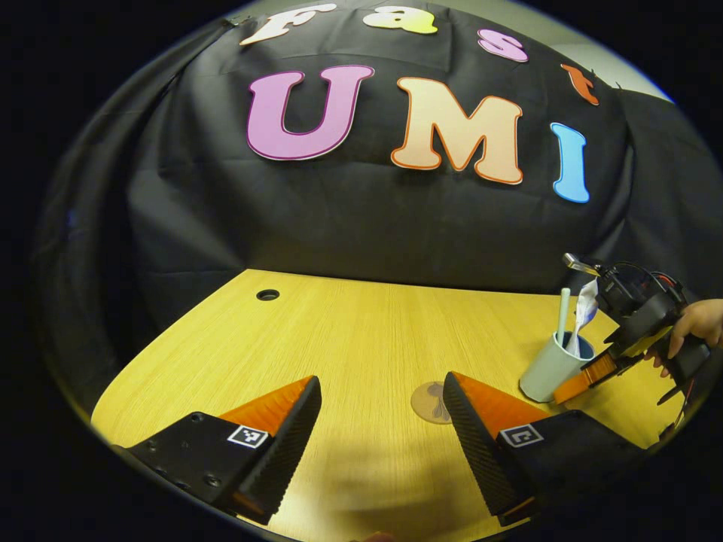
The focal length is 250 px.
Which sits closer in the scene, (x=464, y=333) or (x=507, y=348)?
(x=507, y=348)

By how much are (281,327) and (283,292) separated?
147 millimetres

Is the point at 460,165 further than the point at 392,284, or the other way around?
the point at 392,284

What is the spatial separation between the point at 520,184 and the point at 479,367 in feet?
1.711

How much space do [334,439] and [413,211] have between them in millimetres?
518

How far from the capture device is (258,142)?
45.3cm

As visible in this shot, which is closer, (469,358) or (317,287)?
(469,358)

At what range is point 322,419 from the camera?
224 mm

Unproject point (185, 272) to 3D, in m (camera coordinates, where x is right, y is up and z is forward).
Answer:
(-0.509, -0.001, 0.560)

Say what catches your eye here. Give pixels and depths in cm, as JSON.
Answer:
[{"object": "table", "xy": [369, 332], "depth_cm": 41.1}, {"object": "coaster", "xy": [433, 401], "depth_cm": 25.1}]

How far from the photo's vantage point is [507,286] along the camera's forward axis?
2.016ft

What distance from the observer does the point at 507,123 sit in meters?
0.423

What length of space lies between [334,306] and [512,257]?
49.8 centimetres

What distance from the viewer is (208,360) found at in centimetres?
28.3

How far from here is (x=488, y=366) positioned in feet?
1.018

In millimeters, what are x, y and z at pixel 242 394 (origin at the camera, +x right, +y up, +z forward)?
(-155, -173, 240)

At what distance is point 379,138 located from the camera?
0.459 metres

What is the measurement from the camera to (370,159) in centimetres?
48.2
